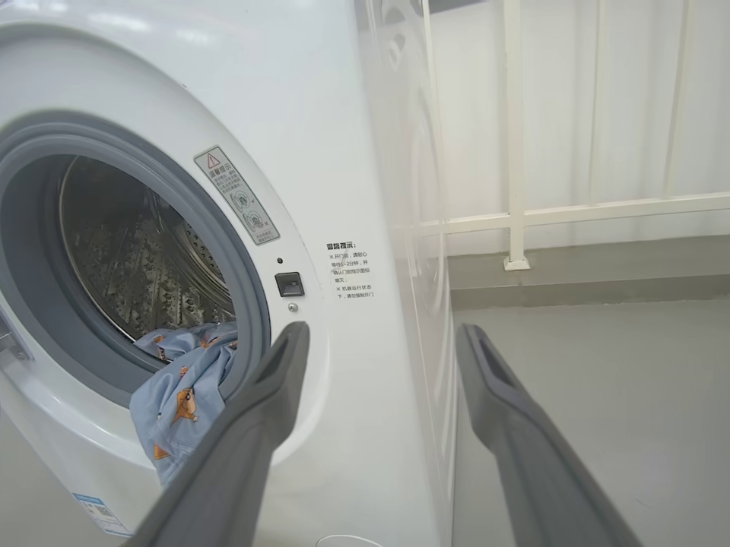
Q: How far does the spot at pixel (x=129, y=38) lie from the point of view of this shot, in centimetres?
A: ~23.5 cm
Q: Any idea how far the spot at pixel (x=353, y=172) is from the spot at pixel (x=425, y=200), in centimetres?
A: ~20.1 cm
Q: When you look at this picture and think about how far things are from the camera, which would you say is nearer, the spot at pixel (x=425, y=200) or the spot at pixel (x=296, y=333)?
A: the spot at pixel (x=296, y=333)
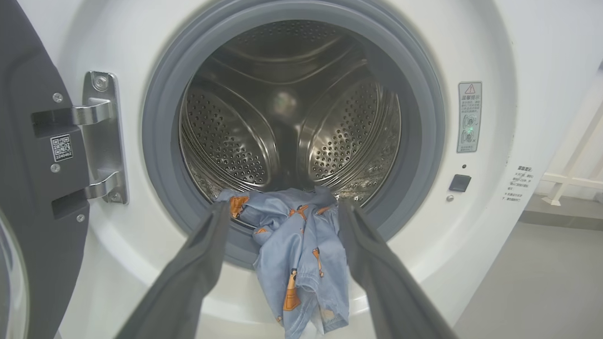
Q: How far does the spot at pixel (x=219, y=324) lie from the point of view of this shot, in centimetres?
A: ~36.5 cm
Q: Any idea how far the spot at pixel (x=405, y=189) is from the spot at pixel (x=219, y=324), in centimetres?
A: ~30.1 cm
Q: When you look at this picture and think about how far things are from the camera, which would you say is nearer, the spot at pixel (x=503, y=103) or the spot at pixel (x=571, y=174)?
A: the spot at pixel (x=503, y=103)
